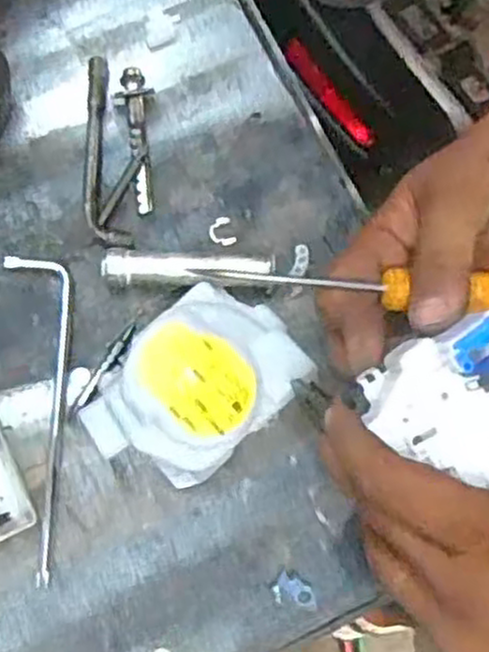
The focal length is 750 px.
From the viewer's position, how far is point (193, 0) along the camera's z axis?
0.459 m

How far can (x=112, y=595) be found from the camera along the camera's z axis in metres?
0.382

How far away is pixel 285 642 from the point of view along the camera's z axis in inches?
15.39

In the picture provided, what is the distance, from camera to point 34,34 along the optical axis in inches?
17.22

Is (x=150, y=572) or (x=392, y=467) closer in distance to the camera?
(x=392, y=467)

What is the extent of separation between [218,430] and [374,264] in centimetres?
11.1

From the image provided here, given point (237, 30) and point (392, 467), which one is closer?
point (392, 467)

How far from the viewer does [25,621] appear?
37.0cm

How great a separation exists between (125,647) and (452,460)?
0.627ft

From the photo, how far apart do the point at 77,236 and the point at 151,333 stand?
0.273ft

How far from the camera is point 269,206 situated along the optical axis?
1.438 ft

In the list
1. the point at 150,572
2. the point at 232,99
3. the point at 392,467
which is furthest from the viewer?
the point at 232,99

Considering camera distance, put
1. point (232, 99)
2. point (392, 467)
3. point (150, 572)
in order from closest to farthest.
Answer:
point (392, 467) → point (150, 572) → point (232, 99)

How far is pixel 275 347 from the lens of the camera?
0.387 m

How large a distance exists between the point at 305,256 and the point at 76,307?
0.434ft

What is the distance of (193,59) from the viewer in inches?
17.70

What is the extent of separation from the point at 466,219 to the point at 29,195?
0.238 meters

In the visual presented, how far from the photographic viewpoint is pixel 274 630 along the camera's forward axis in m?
0.391

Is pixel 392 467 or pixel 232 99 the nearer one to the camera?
pixel 392 467

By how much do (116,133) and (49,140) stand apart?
1.58 inches

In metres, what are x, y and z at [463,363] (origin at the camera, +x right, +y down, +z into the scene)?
(0.088, 0.015, 0.318)

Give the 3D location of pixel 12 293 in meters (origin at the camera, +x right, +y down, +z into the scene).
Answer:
(-0.131, -0.018, 0.407)

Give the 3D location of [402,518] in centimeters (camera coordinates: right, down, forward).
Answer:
(5.9, 7.4, 29.8)
